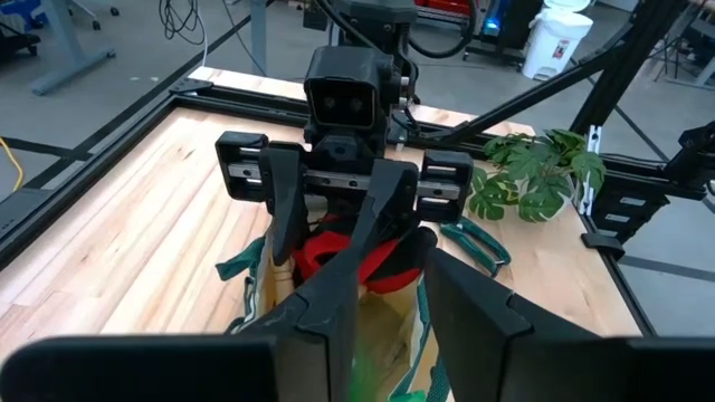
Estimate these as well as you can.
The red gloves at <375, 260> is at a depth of 234 millimetres.
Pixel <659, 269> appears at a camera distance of 1770 millimetres.
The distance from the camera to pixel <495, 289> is 76 millimetres.
